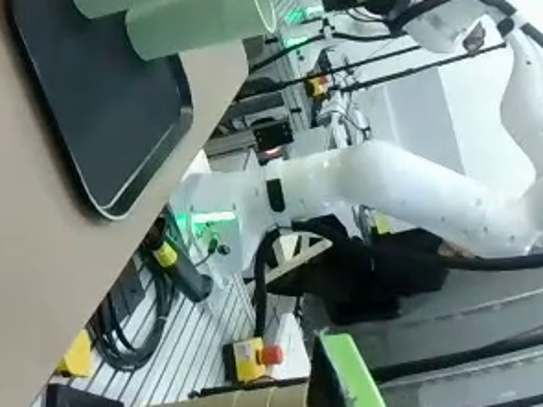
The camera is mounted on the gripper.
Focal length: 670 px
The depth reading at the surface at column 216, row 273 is 1.2 meters.
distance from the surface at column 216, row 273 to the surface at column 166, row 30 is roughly 0.6 meters
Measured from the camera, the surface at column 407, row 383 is 3.9 meters away.
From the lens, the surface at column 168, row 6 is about 0.7 meters away.
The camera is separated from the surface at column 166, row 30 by 0.7 meters.
